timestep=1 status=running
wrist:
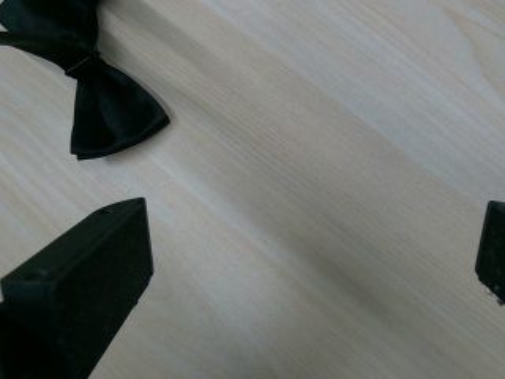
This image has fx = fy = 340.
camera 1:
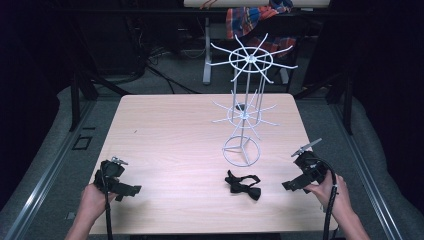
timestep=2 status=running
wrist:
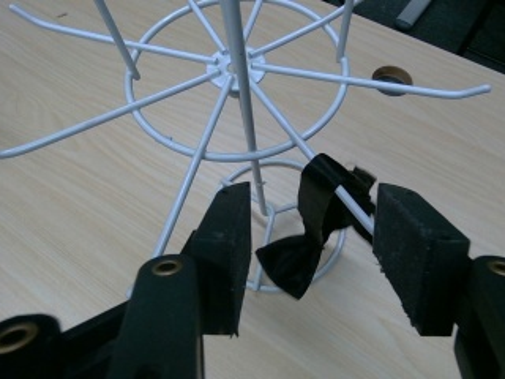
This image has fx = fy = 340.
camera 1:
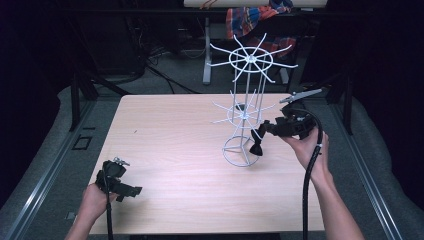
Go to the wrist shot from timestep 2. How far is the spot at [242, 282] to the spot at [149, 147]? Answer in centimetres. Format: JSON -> {"estimate_cm": 32.9}
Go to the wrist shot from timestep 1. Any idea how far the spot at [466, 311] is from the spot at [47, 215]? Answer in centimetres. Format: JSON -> {"estimate_cm": 21.3}
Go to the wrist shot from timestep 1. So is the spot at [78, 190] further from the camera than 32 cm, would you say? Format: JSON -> {"estimate": false}
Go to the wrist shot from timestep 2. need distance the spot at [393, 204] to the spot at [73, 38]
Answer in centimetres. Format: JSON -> {"estimate_cm": 51.7}
